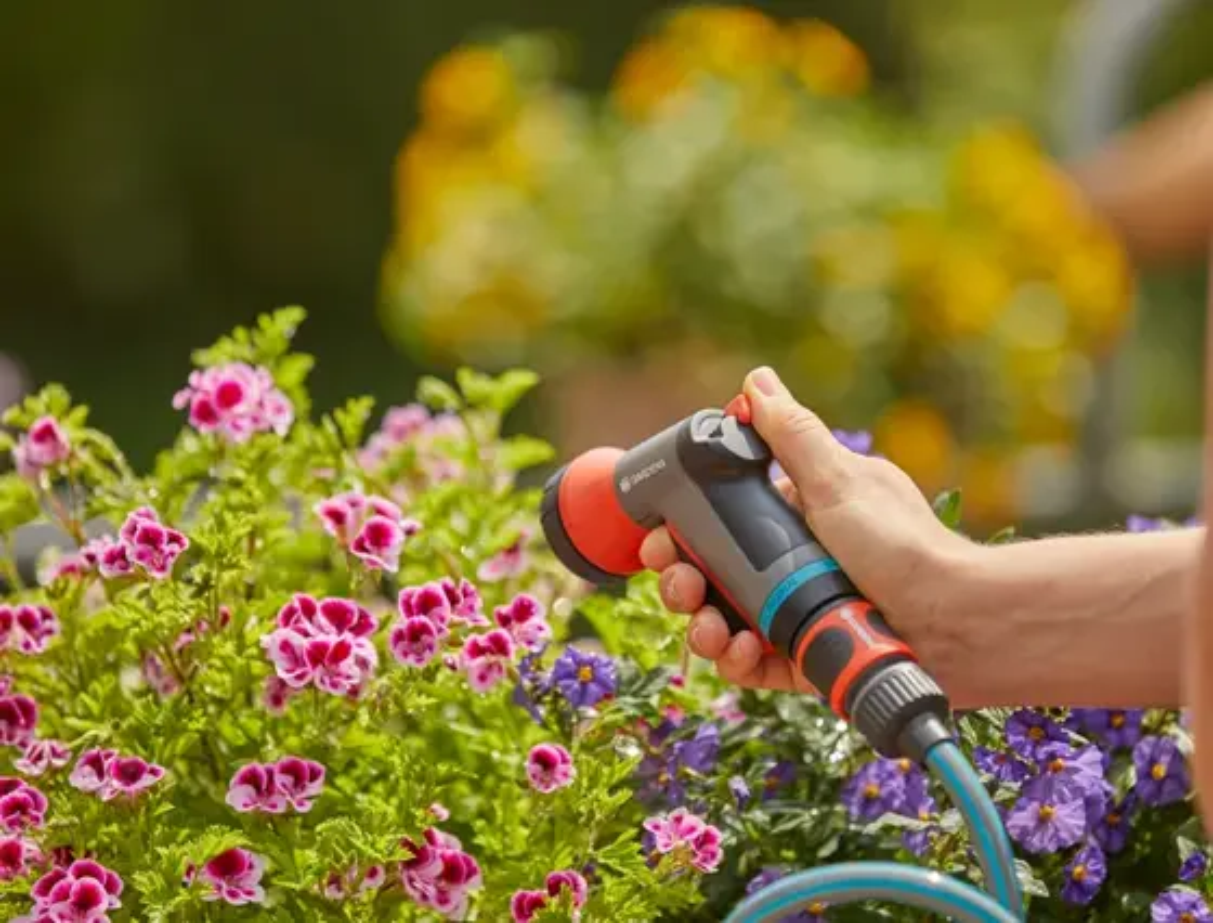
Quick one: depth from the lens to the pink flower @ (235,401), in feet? 4.9 feet
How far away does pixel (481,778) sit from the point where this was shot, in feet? 4.8 feet
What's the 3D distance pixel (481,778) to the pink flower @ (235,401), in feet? 0.6 feet
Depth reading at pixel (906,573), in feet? 4.2 feet
